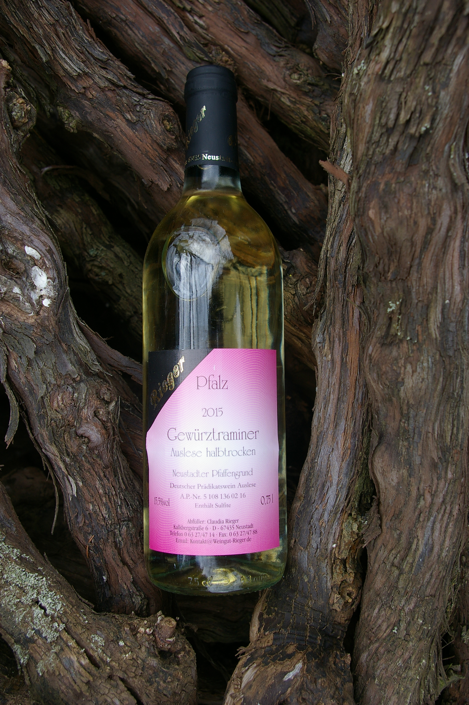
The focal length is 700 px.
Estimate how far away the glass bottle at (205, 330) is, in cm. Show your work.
Endpoints: (215, 65), (215, 594)
Actual span: about 29.1 cm
Span in pixels = 594 - 65 = 529 px
Distance = focal length * actual span / span in pixels = 700 * 29.1 / 529 = 38.5 cm
